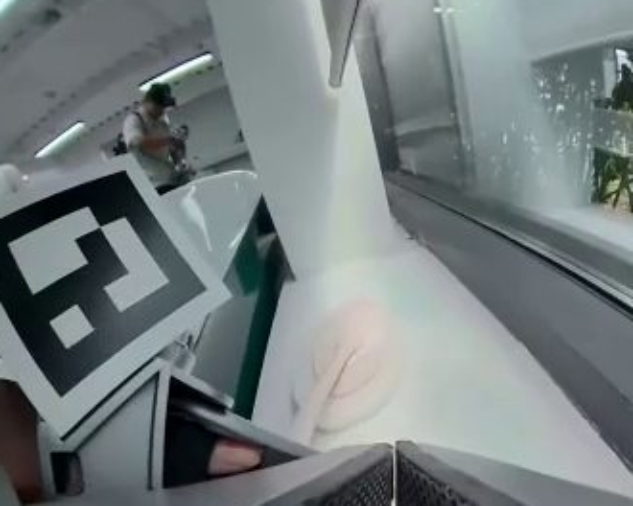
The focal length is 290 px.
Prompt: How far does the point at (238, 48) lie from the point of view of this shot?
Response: Roughly 18.0 in.

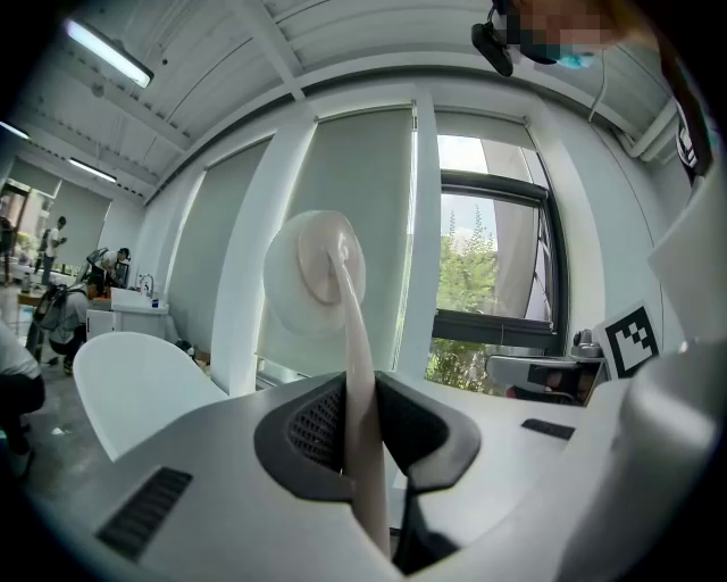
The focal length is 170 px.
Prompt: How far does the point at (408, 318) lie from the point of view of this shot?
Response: Roughly 20.9 in.

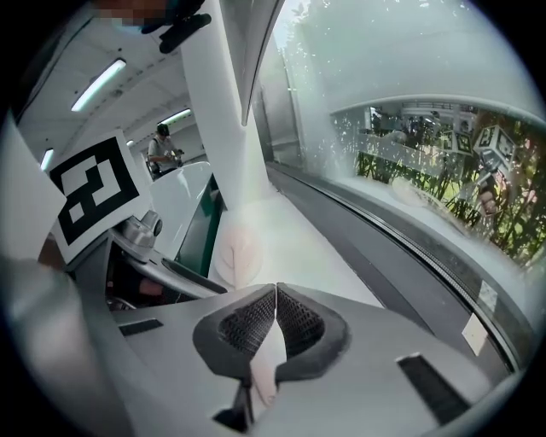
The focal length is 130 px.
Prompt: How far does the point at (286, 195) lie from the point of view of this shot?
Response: Roughly 20.7 in.

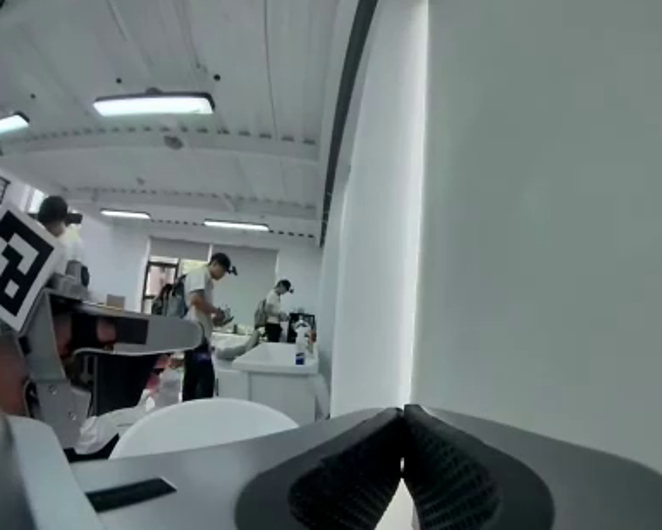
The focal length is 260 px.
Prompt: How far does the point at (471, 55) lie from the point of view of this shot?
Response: Roughly 17.8 in.

